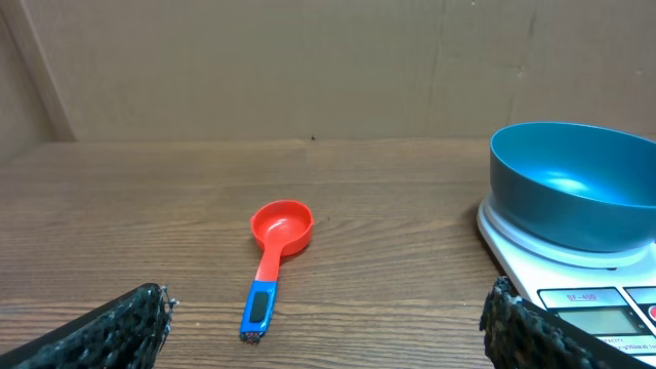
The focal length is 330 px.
- Checking alignment with the white scale at (592, 287): does the arm go left or right?
- Right.
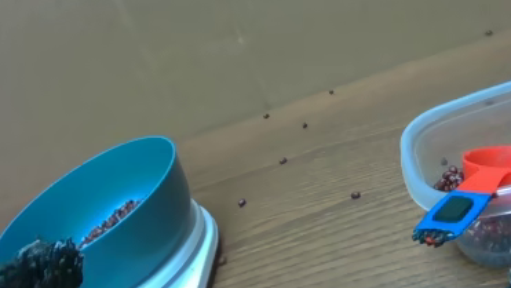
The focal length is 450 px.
- Checking alignment with the blue bowl at (135, 172): does the arm go left or right?
- Left.
